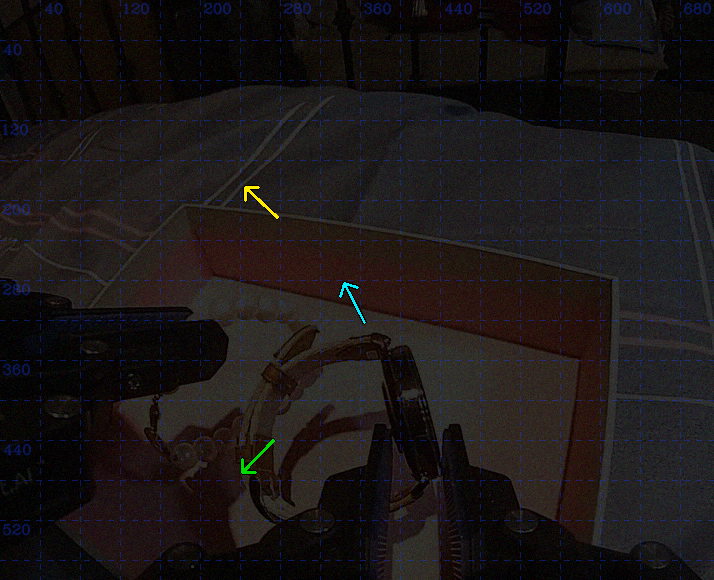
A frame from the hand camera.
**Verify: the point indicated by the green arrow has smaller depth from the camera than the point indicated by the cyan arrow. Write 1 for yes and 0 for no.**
1

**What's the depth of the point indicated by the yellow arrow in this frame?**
About 11.3 inches

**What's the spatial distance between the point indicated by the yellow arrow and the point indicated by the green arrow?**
About 8.4 inches

